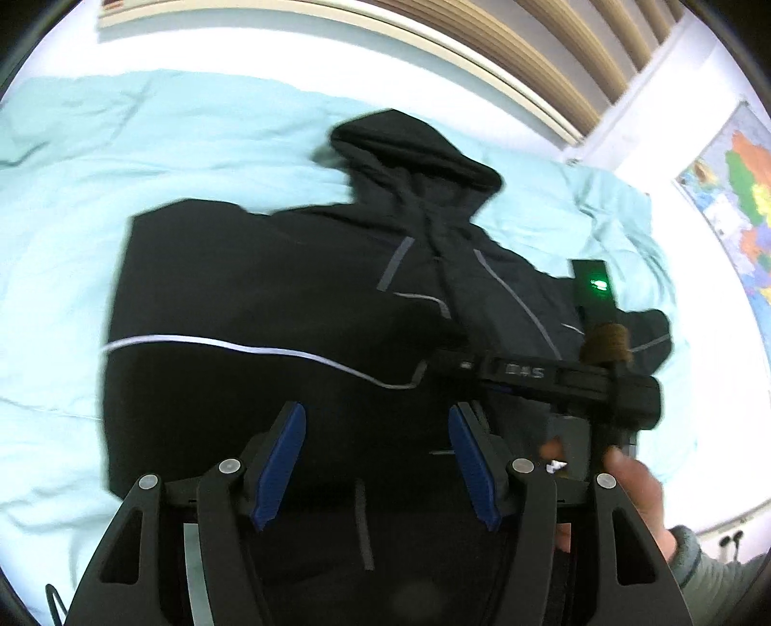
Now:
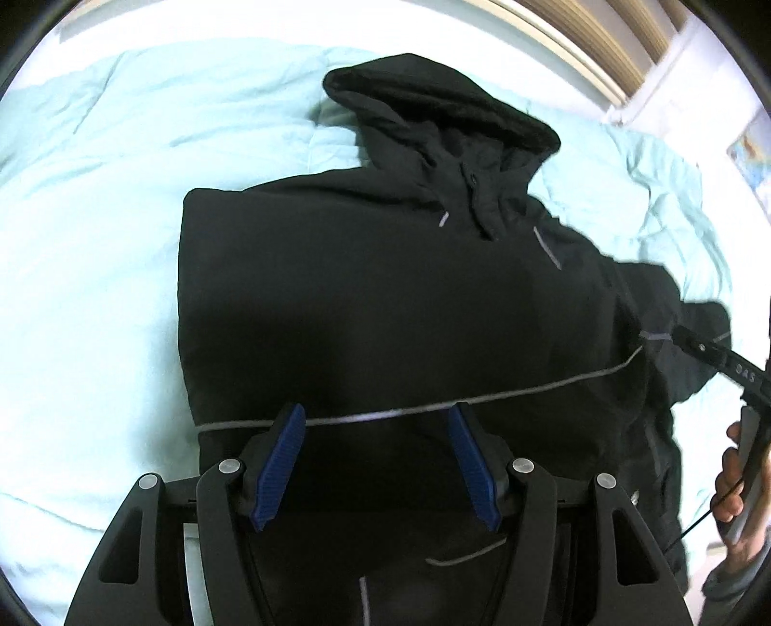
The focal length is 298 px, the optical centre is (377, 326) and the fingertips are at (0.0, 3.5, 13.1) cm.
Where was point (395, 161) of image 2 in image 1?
[375, 198]
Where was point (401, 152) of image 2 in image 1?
[379, 192]
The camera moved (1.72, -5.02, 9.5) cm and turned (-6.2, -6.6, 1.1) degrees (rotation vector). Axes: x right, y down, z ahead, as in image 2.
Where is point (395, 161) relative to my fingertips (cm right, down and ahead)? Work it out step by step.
In image 1: (375, 198)
Lens distortion: too large to triangulate
Depth by eye ≈ 24.1 cm
Right of the camera ≈ 1.6 cm
Down from the camera ≈ -15.0 cm
From the fingertips = (right, down, depth) − fingertips = (1.6, -15.0, 24.1) − (0.0, 3.5, 13.1) = (1.6, -18.5, 11.0) cm
If I closed now, would that point be between the fingertips? no
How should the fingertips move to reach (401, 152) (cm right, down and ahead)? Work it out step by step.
In image 1: (379, 192)
Lens distortion: too large to triangulate
Depth by eye ≈ 24.8 cm
Right of the camera ≈ 2.3 cm
Down from the camera ≈ -16.5 cm
From the fingertips = (right, down, depth) − fingertips = (2.3, -16.5, 24.8) − (0.0, 3.5, 13.1) = (2.3, -20.0, 11.7) cm
If I closed now, would that point be between the fingertips? no
